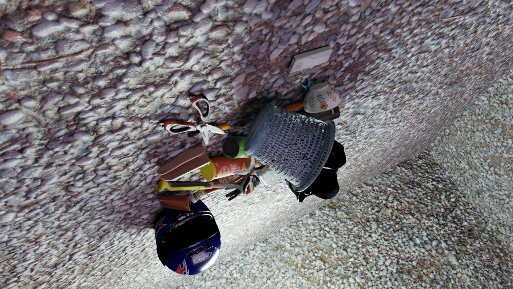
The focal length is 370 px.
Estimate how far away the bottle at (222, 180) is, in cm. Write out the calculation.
Opposite edges: (189, 198), (243, 175)
True size parallel to the image plane ≈ 20.5 cm
Size in the image = √((243 − 189)² + (198 − 175)²) = 59 px
Distance = focal length × true size ÷ size in the image = 370 × 20.5 ÷ 59 = 128.6 cm
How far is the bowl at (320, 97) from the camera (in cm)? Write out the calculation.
Opposite edges: (303, 98), (341, 98)
True size parallel to the image plane ≈ 11.2 cm
Size in the image = 341 − 303 = 38 px
Distance = focal length × true size ÷ size in the image = 370 × 11.2 ÷ 38 = 109.1 cm
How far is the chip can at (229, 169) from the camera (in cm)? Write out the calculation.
Opposite edges: (202, 176), (257, 160)
True size parallel to the image plane ≈ 18.7 cm
Size in the image = √((257 − 202)² + (176 − 160)²) = 57 px
Distance = focal length × true size ÷ size in the image = 370 × 18.7 ÷ 57 = 121.4 cm
